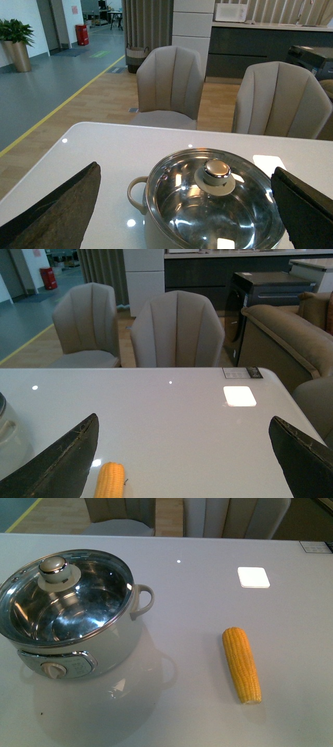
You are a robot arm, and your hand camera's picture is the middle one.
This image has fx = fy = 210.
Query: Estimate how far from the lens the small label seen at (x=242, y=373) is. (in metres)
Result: Roughly 0.779 m
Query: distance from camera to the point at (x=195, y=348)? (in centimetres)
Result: Roughly 108.6 cm
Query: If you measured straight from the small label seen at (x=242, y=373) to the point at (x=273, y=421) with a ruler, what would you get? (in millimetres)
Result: Roughly 721 mm
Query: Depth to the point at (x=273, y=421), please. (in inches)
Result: Roughly 3.8 in
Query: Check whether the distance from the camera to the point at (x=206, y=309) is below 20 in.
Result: Nope
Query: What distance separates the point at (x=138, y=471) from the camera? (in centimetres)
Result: Roughly 43.6 cm
